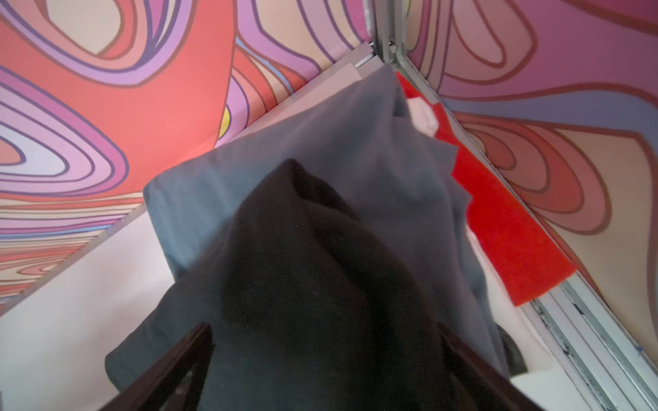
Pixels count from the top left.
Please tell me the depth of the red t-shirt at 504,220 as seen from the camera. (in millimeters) 171 millimeters.
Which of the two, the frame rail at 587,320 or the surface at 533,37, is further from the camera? The frame rail at 587,320.
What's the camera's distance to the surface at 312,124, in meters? 0.143 meters.
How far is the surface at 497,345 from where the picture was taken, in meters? 0.134 meters.
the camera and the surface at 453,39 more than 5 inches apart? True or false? True.
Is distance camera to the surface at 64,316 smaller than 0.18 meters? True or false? False.
